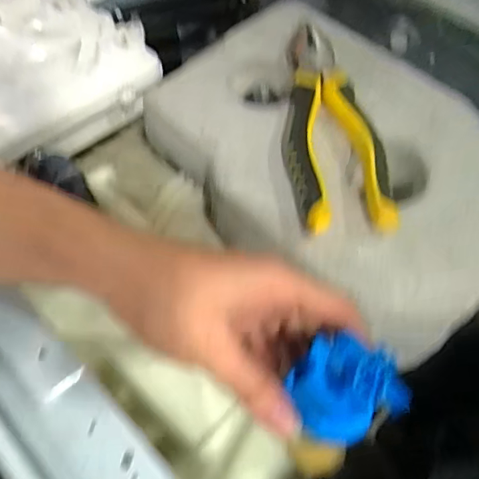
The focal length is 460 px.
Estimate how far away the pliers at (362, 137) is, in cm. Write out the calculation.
Opposite edges: (303, 23), (389, 231)
True span across the view ≈ 15.1 cm
Apparent span = sqrt((389 - 303)^2 + (231 - 23)^2) = 225 px
Distance = focal length * true span / apparent span = 460 * 15.1 / 225 = 30.9 cm
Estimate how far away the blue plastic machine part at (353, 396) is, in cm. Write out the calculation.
Opposite edges: (318, 332), (365, 436)
True span across the view ≈ 5.2 cm
Apparent span = sqrt((365 - 318)^2 + (436 - 332)^2) = 114 px
Distance = focal length * true span / apparent span = 460 * 5.2 / 114 = 21.0 cm
